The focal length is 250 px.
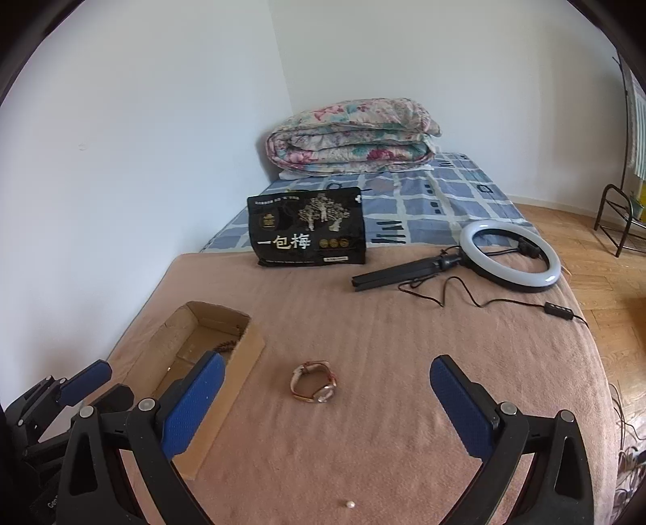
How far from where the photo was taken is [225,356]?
14.29 inches

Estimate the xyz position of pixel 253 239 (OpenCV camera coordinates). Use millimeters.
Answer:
(-150, -86, 504)

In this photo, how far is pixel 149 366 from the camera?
32.4cm

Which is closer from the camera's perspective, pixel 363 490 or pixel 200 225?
pixel 363 490

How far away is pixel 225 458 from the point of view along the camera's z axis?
23.9 cm

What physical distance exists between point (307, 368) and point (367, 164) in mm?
943

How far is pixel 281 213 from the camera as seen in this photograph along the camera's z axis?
1.579 feet

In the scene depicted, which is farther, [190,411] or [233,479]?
[233,479]

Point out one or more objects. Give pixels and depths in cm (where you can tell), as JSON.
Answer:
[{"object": "wristwatch", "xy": [314, 387], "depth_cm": 31.1}, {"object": "shallow cardboard box", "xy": [242, 366], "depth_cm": 32.0}, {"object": "black snack bag", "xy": [309, 234], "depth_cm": 48.7}, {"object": "folded floral quilt", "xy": [351, 135], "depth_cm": 90.8}, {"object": "ring light", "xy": [511, 257]}, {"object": "small loose pearl", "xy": [349, 504]}]

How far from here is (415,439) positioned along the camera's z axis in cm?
23.0

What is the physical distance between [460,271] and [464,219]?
25.6 centimetres

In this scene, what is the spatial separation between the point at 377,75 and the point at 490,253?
1.237 metres

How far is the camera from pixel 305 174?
1.047 meters

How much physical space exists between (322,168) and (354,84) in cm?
65.1

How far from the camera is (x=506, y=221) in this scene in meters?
0.560

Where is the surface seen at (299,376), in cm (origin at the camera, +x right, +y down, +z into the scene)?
(-3.6, 13.2, 32.5)

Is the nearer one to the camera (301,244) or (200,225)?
(301,244)

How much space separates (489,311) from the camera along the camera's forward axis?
0.344 m
